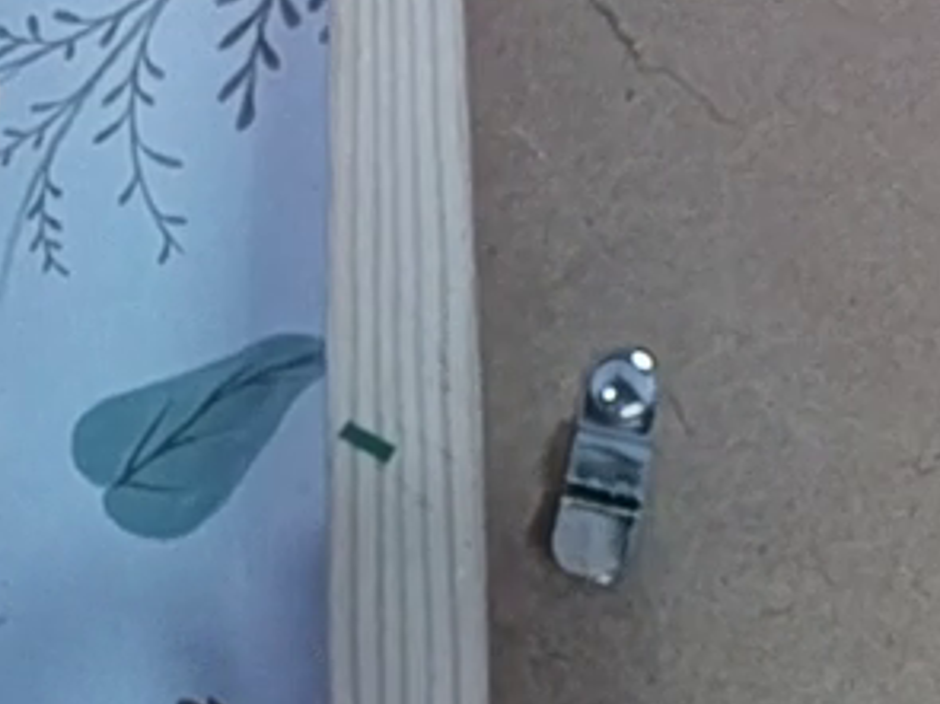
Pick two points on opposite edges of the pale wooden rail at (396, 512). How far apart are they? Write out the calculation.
Real size ≈ 1.4 cm
Edges: (333, 514), (483, 511)
Size in the image = sqrt((483 - 333)^2 + (514 - 511)^2) = 150 px
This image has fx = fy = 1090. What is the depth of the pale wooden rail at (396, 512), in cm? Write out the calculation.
Depth = focal length * real size / size in the image = 1090 * 1.4 / 150 = 10.2 cm
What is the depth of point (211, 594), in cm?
11.6
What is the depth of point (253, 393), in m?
0.120
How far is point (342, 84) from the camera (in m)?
0.109
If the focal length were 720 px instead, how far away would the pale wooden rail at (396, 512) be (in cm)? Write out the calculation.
Depth = focal length * real size / size in the image = 720 * 1.4 / 150 = 6.7 cm
